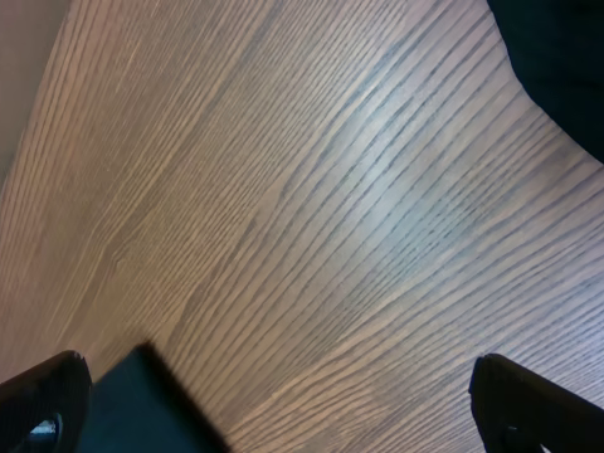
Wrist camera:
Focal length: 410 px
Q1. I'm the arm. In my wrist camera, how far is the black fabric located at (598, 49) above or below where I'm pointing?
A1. up by 2.6 inches

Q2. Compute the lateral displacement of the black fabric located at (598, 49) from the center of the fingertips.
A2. right by 6.7 inches

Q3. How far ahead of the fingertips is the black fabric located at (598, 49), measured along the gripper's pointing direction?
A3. 6.5 inches

